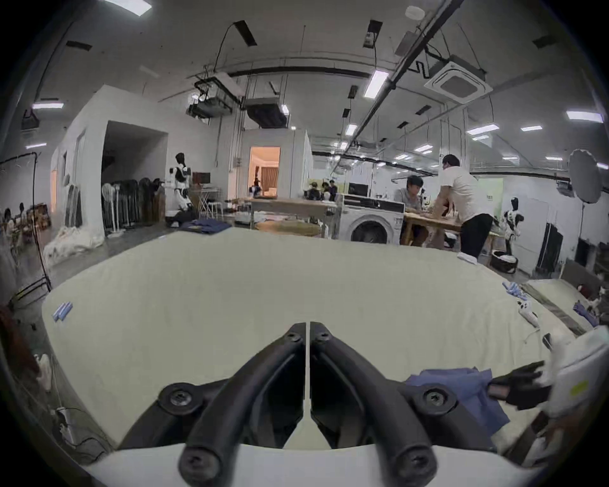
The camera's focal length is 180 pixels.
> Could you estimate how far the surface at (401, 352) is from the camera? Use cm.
27.6 centimetres, roughly.
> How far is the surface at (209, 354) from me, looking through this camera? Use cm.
Roughly 24.3 centimetres.
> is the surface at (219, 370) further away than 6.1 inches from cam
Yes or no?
yes
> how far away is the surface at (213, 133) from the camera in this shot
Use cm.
Maybe 496.9 centimetres.
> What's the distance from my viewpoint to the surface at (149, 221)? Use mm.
The depth is 3351 millimetres.
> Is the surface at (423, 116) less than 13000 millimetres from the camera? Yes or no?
yes
